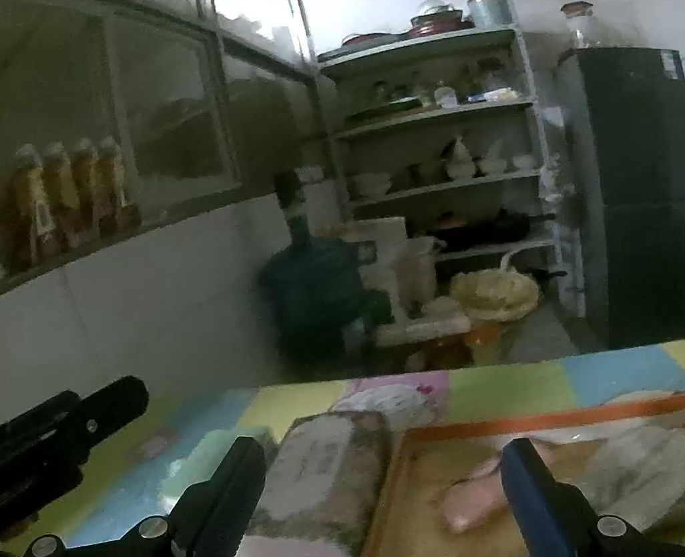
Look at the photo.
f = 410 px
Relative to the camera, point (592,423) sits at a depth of 26.1 cm.
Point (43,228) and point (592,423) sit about 69.4 cm from each other.
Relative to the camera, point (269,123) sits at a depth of 157.4 cm.
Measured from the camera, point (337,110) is 212.7 cm away.
